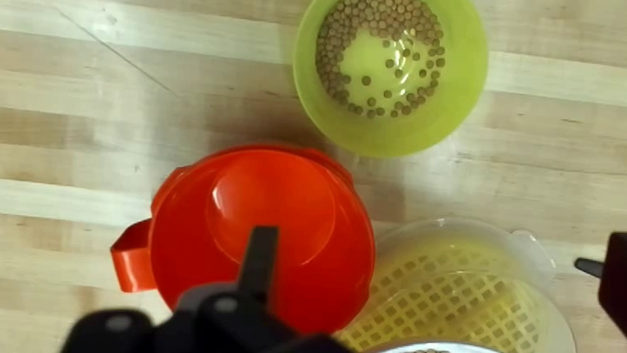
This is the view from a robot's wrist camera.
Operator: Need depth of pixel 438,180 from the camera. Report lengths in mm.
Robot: 437 mm.
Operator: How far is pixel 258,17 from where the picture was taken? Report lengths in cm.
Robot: Estimated at 40.4 cm.
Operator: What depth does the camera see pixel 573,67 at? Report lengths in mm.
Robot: Somewhere near 413 mm.
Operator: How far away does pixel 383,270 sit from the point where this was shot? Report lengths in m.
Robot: I'd say 0.444 m.
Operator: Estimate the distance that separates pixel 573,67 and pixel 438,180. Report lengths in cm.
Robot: That's roughly 12.1 cm.
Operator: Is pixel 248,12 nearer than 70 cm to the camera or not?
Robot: Yes.
